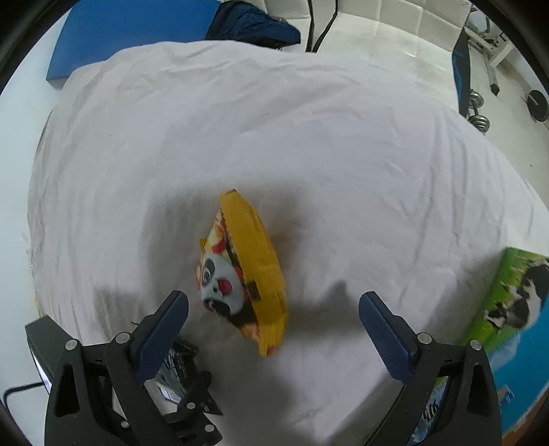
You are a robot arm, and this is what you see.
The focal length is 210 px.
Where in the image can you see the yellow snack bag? <242, 270>
